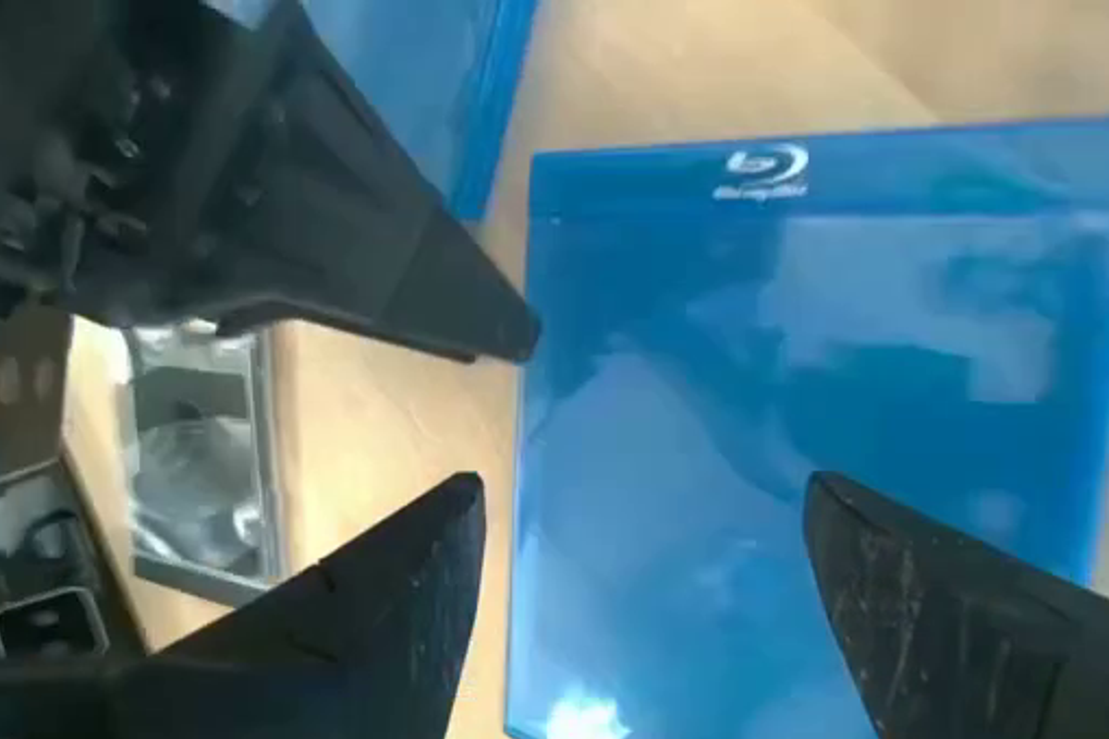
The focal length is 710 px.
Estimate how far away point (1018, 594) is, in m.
0.068
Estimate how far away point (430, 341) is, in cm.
15.7
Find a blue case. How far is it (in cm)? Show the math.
Location: (831, 301)
Edges: (521, 434), (1107, 460)
Apparent span = sqrt((1107 - 521)**2 + (460 - 434)**2) = 587 px
Real span ~ 14.0 cm
Distance = focal length * real span / apparent span = 710 * 14.0 / 587 = 16.9 cm
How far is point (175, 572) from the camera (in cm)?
35.2
